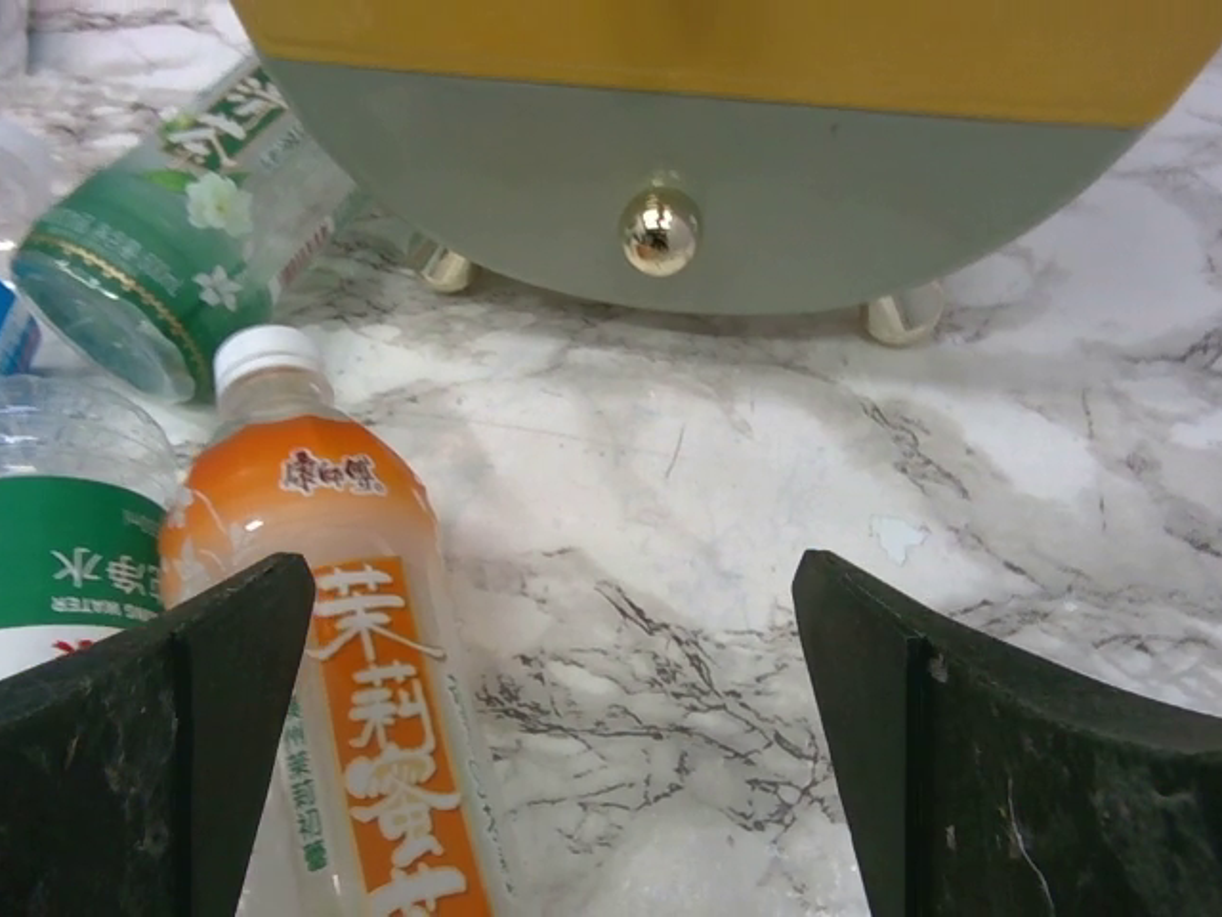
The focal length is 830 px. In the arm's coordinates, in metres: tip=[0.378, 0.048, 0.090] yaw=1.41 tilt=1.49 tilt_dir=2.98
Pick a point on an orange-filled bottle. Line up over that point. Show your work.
Orange-filled bottle: pixel (379, 830)
Spot straight below the gripper: (568, 709)
Gap right in the image ≈ -0.030 m
Gap up in the image ≈ -0.040 m
Image right, in the arm's axes = (cos(yaw), sin(yaw)) = (cos(1.41), sin(1.41)) = (0.160, 0.987)
Image up, in the arm's axes = (-sin(yaw), cos(yaw)) = (-0.987, 0.160)
Move = gap right × image right + gap up × image up = -0.030 × (0.160, 0.987) + (-0.040) × (-0.987, 0.160) = (0.035, -0.036) m
Target = tip + move = (0.378, 0.048) + (0.035, -0.036) = (0.413, 0.012) m
Length of the move = √(0.035² + (-0.036)²) = 0.050 m
Lined up to begin with (within 0.02 m)? 0.050 ≥ 0.02, so no
